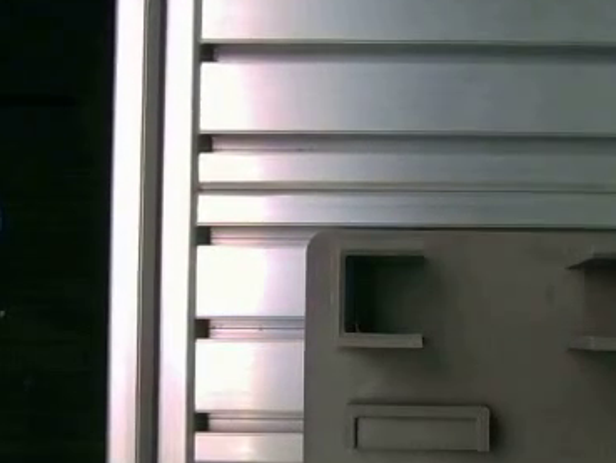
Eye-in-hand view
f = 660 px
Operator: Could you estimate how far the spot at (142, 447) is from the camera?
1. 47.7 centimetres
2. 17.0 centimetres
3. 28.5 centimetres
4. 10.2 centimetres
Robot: 3.
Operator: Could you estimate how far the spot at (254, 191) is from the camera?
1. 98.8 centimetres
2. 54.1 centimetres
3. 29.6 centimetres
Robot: 3.
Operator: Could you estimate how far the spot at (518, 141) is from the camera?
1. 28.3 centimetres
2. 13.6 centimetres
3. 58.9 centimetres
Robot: 1.
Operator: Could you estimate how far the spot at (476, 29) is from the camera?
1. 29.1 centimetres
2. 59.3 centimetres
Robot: 1.
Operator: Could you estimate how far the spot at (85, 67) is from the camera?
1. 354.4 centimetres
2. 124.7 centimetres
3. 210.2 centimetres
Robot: 2.
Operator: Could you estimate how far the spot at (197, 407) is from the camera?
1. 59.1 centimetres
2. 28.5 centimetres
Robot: 2.
